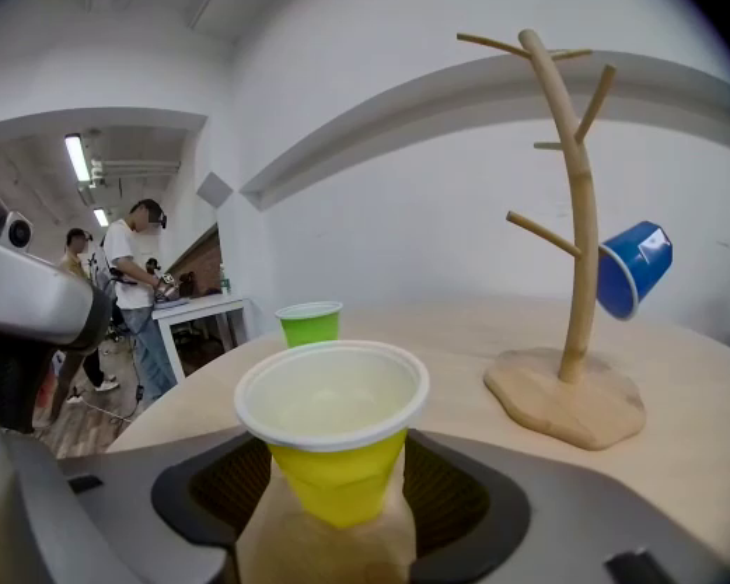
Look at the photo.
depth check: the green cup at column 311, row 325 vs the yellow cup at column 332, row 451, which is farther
the green cup

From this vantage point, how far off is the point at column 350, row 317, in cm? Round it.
51 cm

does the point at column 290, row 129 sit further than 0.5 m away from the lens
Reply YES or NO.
YES

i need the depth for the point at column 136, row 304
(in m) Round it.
0.85 m

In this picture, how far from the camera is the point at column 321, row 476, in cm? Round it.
6 cm

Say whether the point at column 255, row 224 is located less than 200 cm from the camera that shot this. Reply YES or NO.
YES

